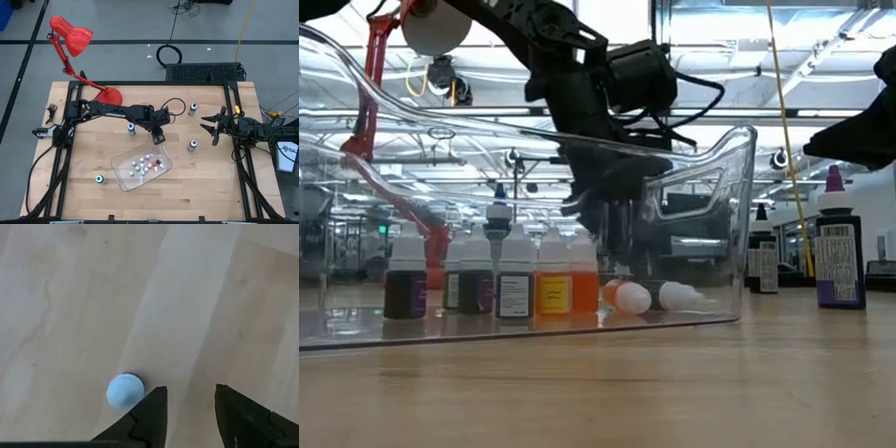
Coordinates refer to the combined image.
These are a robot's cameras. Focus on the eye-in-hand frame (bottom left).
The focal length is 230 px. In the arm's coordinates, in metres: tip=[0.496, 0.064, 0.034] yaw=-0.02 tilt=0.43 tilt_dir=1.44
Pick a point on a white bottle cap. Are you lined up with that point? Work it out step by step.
White bottle cap: at (124, 391)
Going straight down, the gripper lands at: (183, 386)
Gap right in the picture ≈ -0.034 m
Gap up in the picture ≈ -0.002 m
Picture right, in the arm's axes = (cos(yaw), sin(yaw)) = (cos(-0.02), sin(-0.02)) = (1.000, -0.020)
Picture up, in the arm's axes = (-sin(yaw), cos(yaw)) = (0.020, 1.000)
Move = gap right × picture right + gap up × picture up = -0.034 × (1.000, -0.020) + (-0.002) × (0.020, 1.000) = (-0.034, -0.001) m
Goal = tip + move = (0.496, 0.064) + (-0.034, -0.001) = (0.462, 0.063) m
Distance to move = √((-0.034)² + (-0.001)²) = 0.034 m
Lined up (within 0.02 m)? 0.034 ≥ 0.02, so no
